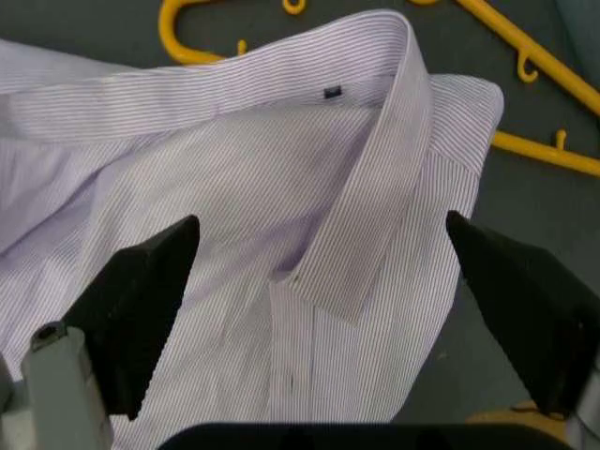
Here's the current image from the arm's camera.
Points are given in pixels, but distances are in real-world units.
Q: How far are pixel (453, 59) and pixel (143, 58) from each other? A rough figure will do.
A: It's about 27 centimetres.
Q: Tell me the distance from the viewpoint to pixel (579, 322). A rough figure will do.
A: 7 centimetres from the camera.
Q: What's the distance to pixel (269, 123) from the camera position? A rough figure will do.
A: The depth is 20 centimetres.
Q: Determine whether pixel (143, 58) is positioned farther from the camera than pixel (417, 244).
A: Yep.
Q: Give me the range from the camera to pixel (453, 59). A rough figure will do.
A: Roughly 27 centimetres from the viewpoint.
